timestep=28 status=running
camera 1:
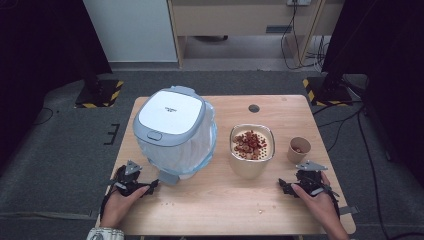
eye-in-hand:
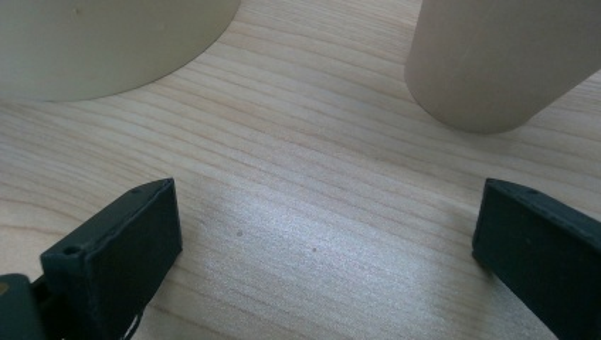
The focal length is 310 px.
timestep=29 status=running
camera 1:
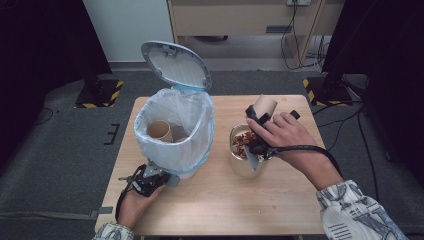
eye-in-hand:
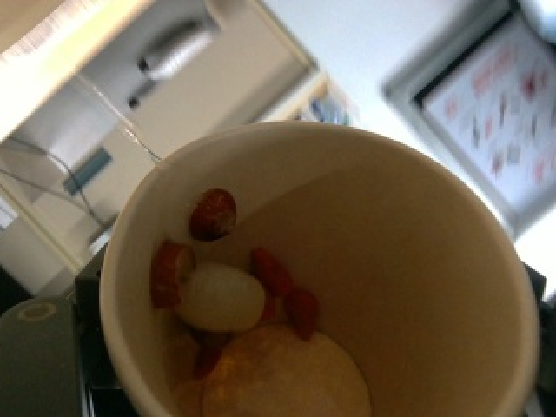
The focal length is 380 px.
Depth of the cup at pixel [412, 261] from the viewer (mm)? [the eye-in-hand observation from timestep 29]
About 96 mm.
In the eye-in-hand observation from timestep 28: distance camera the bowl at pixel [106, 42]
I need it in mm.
About 105 mm.
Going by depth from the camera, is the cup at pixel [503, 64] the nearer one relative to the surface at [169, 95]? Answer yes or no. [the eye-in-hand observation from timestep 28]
Yes.
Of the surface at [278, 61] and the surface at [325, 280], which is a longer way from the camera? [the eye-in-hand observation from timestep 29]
The surface at [278, 61].
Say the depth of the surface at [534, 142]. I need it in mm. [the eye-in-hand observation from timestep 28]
About 115 mm.
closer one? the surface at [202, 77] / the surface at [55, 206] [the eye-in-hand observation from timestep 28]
The surface at [55, 206].
